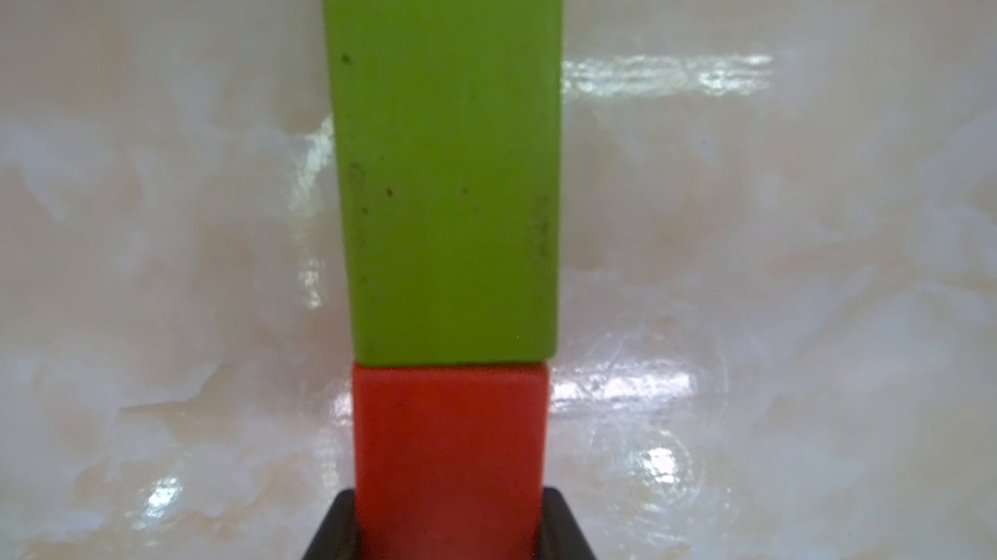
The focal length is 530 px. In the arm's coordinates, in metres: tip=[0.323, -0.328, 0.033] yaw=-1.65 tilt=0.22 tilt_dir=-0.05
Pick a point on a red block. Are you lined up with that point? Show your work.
Red block: at (448, 426)
Spot straight below the gripper: (446, 513)
Gap right in the image ≈ 0.000 m
Gap up in the image ≈ 0.026 m
Image right, in the arm's axes = (cos(yaw), sin(yaw)) = (cos(-1.65), sin(-1.65)) = (-0.079, -0.997)
Image up, in the arm's axes = (-sin(yaw), cos(yaw)) = (0.997, -0.079)
Move = gap right × image right + gap up × image up = 0.000 × (-0.079, -0.997) + 0.026 × (0.997, -0.079) = (0.026, -0.002) m
Goal = tip + move = (0.323, -0.328) + (0.026, -0.002) = (0.349, -0.330) m
Distance to move = √(0.026² + (-0.002)²) = 0.026 m
Lined up (within 0.02 m)? 0.026 ≥ 0.02, so no
